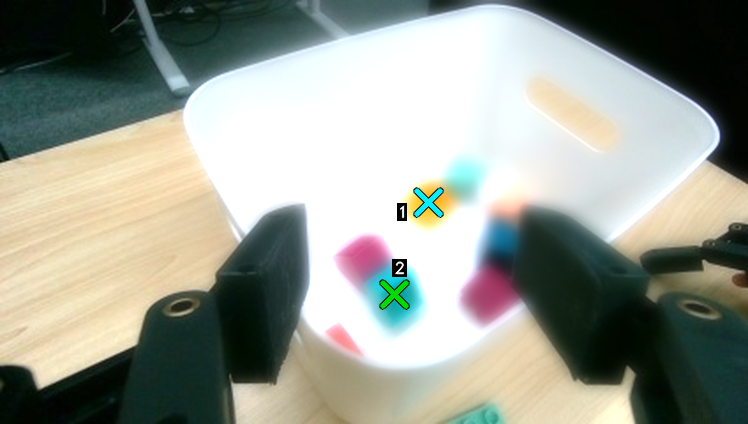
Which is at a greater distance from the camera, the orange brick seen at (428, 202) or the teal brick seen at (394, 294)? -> Probably the orange brick.
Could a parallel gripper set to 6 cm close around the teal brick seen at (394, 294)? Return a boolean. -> True
